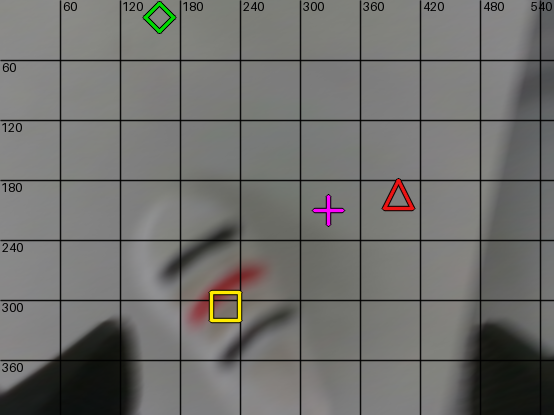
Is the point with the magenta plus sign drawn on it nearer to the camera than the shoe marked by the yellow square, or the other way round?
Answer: shoe marked by the yellow square
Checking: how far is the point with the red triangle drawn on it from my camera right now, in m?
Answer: 0.319
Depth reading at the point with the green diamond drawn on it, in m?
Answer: 0.282
